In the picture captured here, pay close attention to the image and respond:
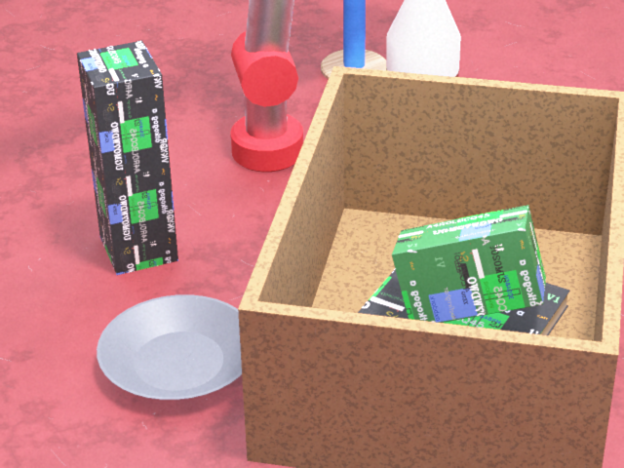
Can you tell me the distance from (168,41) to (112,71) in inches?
20.43

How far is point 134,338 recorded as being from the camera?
1375 mm

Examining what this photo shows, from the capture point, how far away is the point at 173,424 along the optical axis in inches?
50.87

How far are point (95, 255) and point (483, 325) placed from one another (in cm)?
41.6

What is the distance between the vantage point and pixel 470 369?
1.140 meters

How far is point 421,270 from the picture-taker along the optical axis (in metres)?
1.311

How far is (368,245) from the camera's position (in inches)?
59.08

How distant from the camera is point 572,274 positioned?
1.455 m

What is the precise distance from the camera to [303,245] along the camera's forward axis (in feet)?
4.393

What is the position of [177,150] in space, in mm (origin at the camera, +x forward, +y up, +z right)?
(1659, 96, -155)

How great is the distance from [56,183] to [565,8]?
744mm

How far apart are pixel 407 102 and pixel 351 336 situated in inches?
15.26

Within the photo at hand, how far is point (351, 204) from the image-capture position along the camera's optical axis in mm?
1550

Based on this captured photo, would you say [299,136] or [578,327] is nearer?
[578,327]

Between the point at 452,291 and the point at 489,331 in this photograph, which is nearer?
the point at 489,331

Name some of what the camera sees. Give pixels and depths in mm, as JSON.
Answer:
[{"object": "plate", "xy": [173, 347], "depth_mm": 1372}]

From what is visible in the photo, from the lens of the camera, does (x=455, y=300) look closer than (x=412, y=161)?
Yes

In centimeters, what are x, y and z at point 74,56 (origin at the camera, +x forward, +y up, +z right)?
(184.4, 22.8, -30.4)
